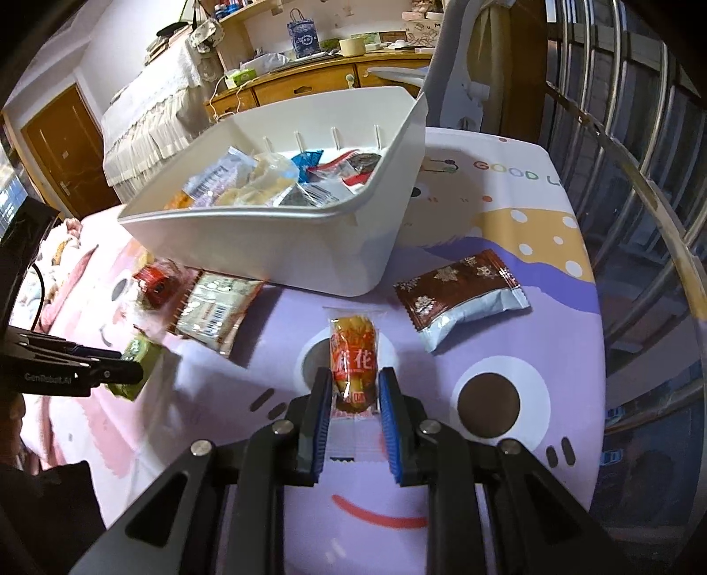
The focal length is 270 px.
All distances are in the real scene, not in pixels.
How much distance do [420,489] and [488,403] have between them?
0.06 meters

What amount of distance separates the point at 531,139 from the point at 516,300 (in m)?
0.69

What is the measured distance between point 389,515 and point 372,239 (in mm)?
157

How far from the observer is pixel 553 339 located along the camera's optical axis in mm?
148

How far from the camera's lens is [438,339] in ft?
0.52

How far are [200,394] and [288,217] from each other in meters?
0.15

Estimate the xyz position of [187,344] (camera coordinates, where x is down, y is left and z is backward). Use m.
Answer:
(0.035, 0.147, -0.204)

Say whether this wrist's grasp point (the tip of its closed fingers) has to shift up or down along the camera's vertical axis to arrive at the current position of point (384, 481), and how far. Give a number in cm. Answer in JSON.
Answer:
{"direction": "down", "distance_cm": 6.2}

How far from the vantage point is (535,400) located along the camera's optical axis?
131mm

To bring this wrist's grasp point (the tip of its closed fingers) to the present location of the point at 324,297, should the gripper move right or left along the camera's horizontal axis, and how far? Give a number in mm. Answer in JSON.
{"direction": "left", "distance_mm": 23}

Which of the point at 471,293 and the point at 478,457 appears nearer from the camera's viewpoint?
the point at 478,457

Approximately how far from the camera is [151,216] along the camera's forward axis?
17.6 centimetres

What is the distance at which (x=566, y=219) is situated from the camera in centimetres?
20.0

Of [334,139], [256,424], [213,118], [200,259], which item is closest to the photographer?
[256,424]

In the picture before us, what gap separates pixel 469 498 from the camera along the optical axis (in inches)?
1.80

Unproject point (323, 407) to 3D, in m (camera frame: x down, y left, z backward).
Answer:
(0.036, 0.011, -0.090)

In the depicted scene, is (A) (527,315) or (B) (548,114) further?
(B) (548,114)

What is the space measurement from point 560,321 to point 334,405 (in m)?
0.16

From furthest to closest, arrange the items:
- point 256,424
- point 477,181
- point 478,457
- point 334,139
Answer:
point 334,139, point 477,181, point 256,424, point 478,457

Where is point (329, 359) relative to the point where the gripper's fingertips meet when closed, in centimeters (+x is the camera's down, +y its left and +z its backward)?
(-0.1, 1.8, -4.5)

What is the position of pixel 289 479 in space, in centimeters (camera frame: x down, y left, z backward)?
(4.9, 1.8, -6.3)

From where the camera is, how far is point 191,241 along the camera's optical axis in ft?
0.63

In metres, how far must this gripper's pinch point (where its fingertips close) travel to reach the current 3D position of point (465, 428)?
0.07

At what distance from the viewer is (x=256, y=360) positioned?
0.18m

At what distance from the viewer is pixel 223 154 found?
0.34m

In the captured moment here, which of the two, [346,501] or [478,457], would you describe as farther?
[346,501]

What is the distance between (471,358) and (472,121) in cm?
58.3
